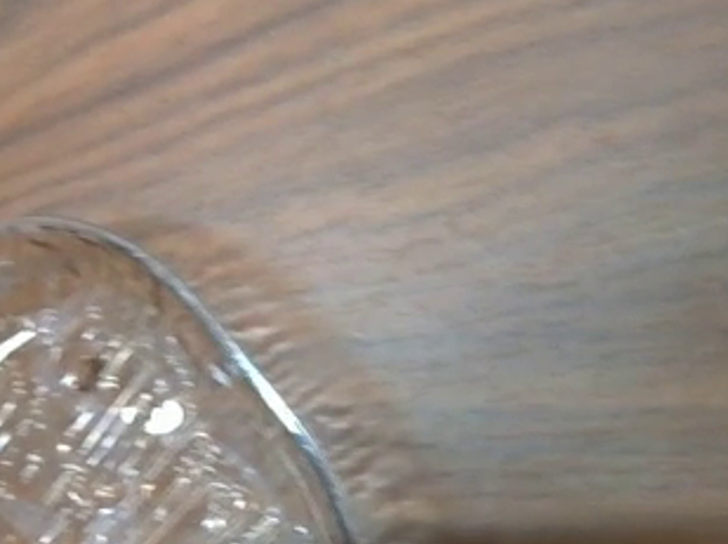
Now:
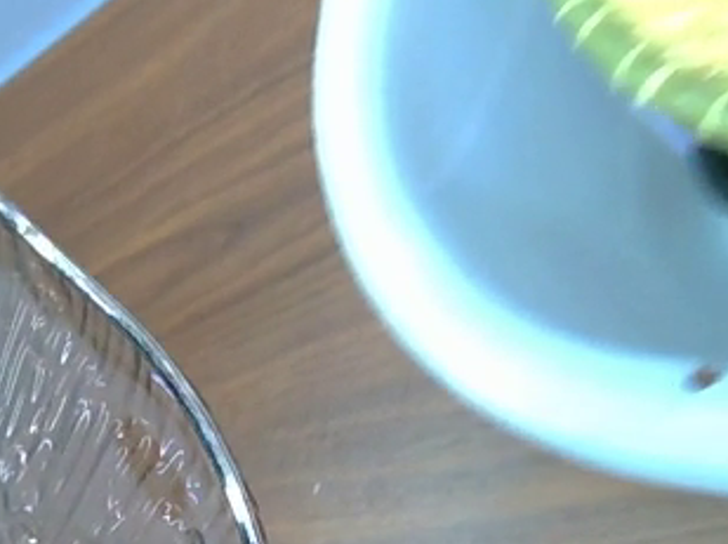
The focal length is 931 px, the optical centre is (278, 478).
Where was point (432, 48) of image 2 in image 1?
out of view
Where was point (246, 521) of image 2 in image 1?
moved
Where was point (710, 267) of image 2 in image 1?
out of view
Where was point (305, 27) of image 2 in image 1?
out of view
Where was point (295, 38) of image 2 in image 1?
out of view
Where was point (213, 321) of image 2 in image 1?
out of view
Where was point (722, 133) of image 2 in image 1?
out of view
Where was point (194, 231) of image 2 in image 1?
out of view
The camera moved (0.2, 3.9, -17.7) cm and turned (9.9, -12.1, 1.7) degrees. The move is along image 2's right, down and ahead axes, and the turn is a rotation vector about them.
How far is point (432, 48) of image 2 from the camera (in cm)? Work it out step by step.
Same point in image 1: out of view, so can't triangulate
Depth by eye ~ 20.1 cm
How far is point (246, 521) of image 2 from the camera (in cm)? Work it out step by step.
Same point in image 1: it moved, so can't triangulate
Depth by eye ~ 14.7 cm
